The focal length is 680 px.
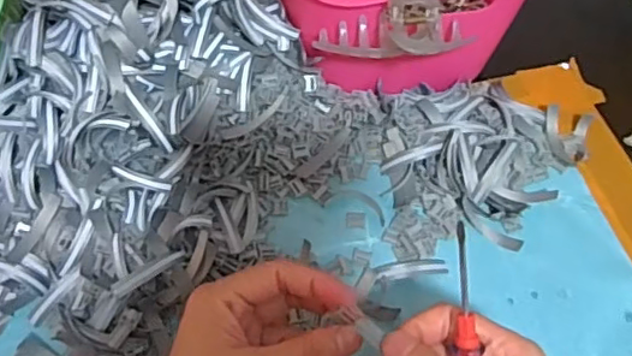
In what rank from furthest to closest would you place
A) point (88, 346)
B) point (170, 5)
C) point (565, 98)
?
1. point (565, 98)
2. point (170, 5)
3. point (88, 346)

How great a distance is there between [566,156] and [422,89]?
116 millimetres

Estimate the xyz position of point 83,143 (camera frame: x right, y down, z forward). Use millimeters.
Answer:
(-155, -23, 444)

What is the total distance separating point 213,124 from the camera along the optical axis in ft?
1.54

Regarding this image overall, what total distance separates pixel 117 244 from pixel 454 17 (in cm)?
26.2

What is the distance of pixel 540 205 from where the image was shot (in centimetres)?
48.0

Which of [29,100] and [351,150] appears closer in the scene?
[29,100]

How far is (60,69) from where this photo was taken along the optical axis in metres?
0.45

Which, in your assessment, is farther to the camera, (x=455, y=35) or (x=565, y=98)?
(x=565, y=98)

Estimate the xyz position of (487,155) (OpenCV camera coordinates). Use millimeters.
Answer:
(121, -17, 486)

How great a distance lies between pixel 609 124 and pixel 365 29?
22.6cm

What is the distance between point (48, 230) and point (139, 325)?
9.0 centimetres

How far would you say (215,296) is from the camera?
1.133 feet

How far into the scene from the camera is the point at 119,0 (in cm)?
45.4

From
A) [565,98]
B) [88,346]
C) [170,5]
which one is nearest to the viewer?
[88,346]

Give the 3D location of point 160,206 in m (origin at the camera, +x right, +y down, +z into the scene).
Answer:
(-0.102, 0.018, 0.442)

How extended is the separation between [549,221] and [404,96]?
13.6 cm

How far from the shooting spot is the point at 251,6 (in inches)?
18.70

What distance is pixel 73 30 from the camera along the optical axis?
1.481 feet

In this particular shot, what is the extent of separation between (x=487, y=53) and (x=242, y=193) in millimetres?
217

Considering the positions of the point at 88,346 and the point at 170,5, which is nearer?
the point at 88,346

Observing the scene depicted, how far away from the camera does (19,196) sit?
1.469 ft

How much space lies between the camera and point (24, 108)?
452 millimetres
